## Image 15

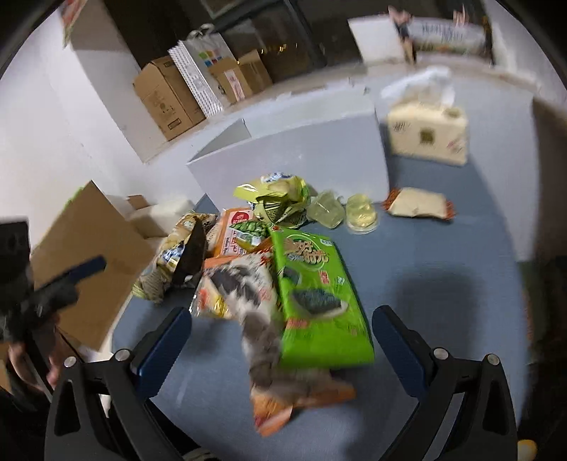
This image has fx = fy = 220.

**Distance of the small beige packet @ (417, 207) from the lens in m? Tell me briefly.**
Depth: 0.199 m.

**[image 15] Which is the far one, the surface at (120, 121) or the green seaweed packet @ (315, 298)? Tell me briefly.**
The surface at (120, 121), it's more distant.

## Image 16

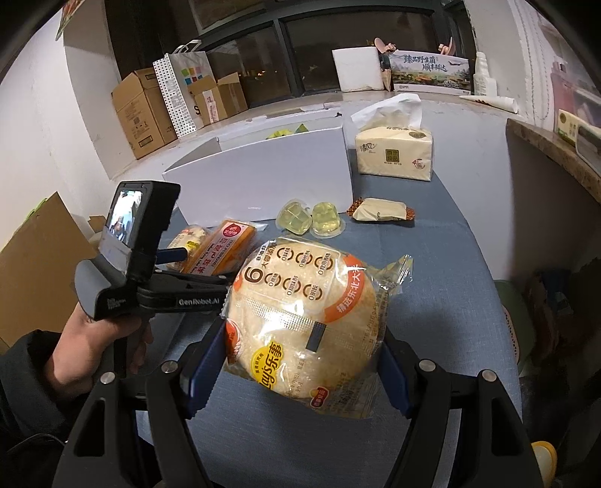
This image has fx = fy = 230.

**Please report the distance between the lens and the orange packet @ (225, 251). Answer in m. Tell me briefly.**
Approximately 0.285 m.

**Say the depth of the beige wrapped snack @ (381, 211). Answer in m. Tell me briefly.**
Depth: 0.264 m.

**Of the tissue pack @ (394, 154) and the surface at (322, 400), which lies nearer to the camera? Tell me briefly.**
The surface at (322, 400) is closer.

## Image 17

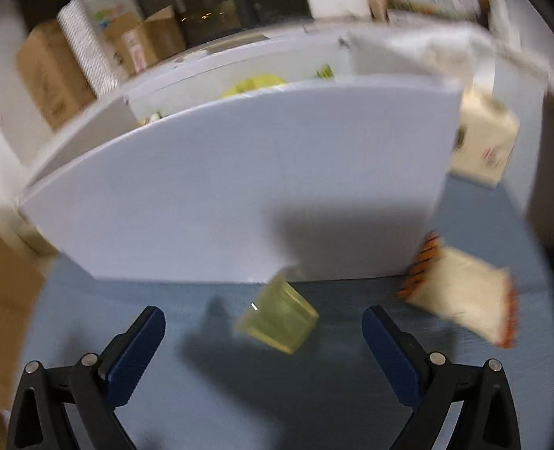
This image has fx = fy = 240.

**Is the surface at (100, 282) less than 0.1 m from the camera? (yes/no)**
no

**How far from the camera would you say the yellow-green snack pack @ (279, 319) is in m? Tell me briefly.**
Roughly 0.110 m.

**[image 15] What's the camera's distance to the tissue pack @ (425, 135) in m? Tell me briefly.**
That's 0.240 m.

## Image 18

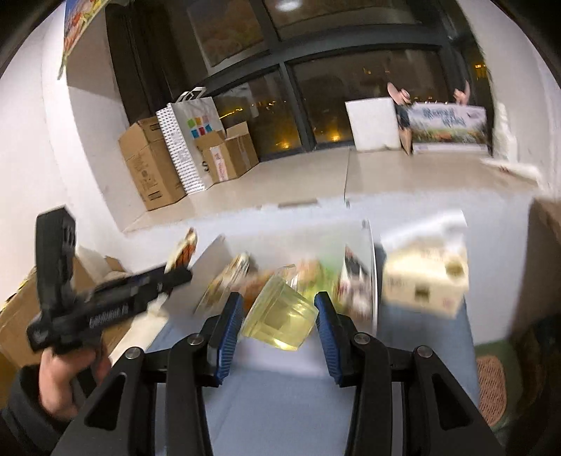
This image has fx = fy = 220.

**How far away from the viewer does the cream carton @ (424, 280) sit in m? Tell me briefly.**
It's roughly 0.238 m from the lens.

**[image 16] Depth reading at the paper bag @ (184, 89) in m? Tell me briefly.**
It's roughly 0.668 m from the lens.

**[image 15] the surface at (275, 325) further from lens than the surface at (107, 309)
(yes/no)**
no

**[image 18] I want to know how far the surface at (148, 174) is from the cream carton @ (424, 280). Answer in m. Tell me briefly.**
About 0.971 m.

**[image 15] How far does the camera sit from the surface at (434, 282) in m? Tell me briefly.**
Estimated at 0.161 m.

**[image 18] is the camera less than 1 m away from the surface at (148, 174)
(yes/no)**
yes

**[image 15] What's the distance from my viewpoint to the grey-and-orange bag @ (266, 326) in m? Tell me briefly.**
It's 0.146 m away.

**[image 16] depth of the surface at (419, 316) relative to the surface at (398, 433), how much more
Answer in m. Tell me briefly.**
Approximately 0.063 m.

